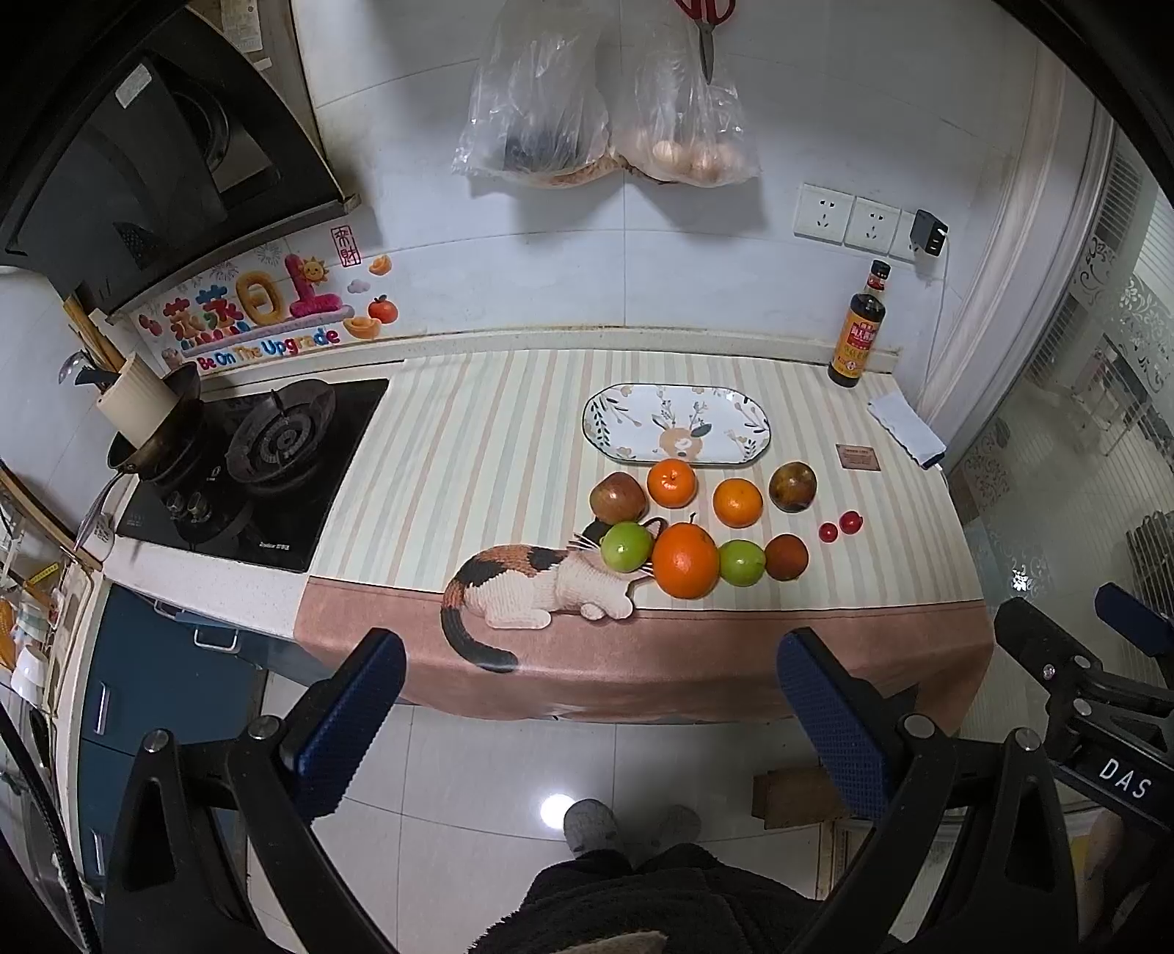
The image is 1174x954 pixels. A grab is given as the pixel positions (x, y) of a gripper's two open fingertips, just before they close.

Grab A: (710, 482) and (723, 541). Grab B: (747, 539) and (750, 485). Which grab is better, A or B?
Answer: B

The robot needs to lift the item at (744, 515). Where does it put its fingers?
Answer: [[704, 495], [765, 520]]

